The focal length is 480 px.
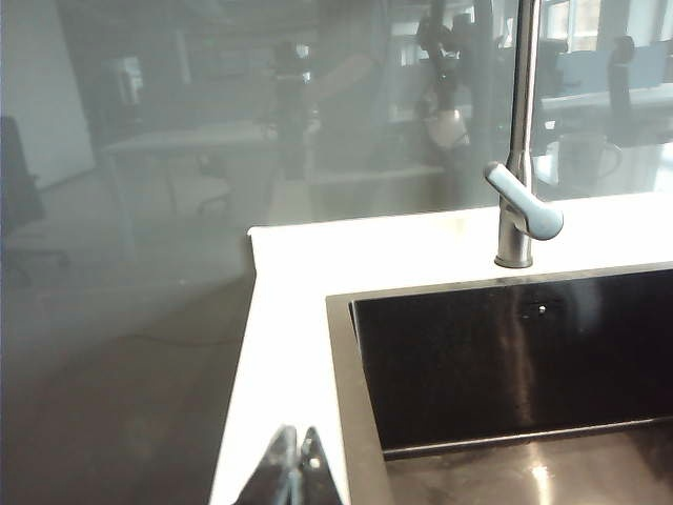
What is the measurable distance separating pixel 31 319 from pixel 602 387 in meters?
0.745

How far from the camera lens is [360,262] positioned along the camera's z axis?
2.113ft

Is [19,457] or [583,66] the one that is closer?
[583,66]

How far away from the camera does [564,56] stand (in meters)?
0.606

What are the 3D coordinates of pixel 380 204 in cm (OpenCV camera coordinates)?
(4.7, -6.7, 64.9)

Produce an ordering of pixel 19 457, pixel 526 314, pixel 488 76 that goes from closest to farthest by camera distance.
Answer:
pixel 526 314
pixel 488 76
pixel 19 457

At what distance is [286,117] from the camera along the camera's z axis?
0.600 m

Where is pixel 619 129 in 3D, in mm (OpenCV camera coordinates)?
(368, -166, 644)

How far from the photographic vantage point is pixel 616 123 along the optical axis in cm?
64.1

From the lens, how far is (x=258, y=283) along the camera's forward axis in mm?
596

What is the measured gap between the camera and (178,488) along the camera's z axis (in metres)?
0.765

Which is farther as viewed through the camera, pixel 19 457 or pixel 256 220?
pixel 19 457

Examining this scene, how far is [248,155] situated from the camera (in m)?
0.610

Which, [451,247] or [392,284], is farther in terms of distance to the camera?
[451,247]

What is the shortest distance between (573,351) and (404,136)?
33.5cm

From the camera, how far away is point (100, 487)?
2.466 feet

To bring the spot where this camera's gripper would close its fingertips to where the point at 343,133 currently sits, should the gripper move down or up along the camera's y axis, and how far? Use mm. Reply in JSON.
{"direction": "up", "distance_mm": 193}

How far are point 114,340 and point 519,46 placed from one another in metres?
0.641

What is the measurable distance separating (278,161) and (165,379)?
0.359 metres

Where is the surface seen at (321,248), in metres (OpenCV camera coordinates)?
(-0.033, -0.007, 0.645)

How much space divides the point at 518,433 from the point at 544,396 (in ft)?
0.185

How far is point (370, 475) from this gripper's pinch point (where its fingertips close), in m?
0.199

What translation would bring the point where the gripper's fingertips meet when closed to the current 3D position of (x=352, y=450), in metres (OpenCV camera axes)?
(0.014, 0.083, 0.198)

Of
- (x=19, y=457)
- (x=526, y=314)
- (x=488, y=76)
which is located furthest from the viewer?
(x=19, y=457)

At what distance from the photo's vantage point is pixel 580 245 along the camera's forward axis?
25.67 inches

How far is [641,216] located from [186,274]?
63.5 cm

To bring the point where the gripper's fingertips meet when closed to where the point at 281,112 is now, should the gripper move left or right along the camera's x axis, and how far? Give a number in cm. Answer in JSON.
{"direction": "left", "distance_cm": 7.1}
